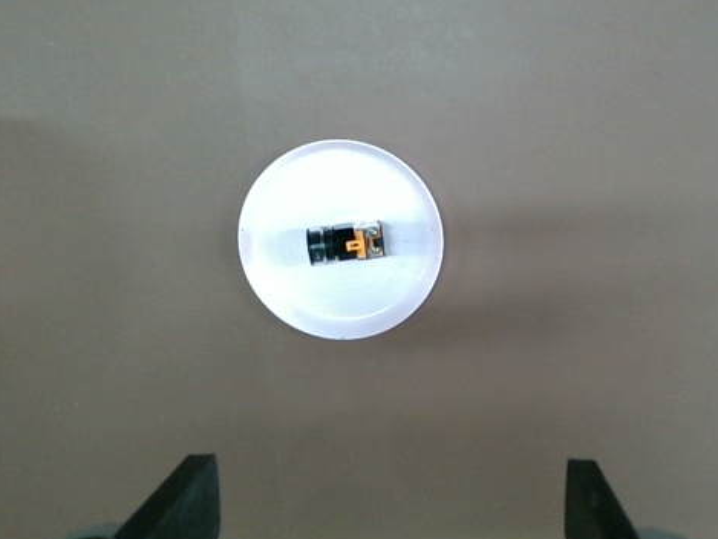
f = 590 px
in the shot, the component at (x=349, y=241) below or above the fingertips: above
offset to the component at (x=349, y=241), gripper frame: left 2 in; up 1 in; forward 14 in
